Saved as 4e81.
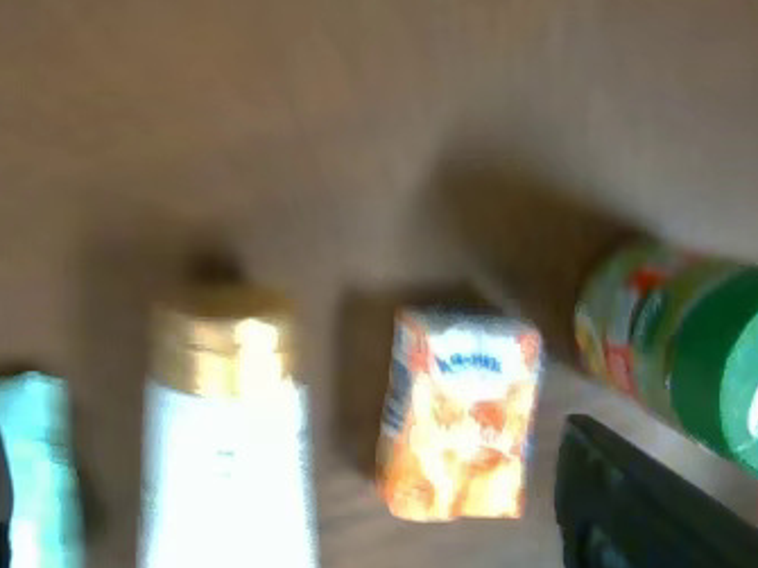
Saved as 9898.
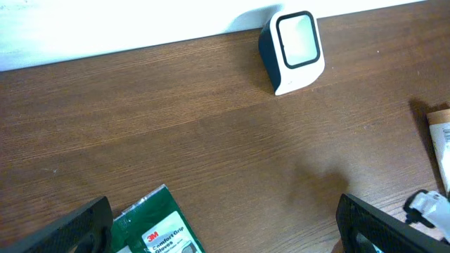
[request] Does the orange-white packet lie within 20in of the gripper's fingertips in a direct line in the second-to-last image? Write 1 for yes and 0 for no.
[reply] 1
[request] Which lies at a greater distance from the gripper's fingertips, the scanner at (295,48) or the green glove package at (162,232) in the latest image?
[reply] the scanner
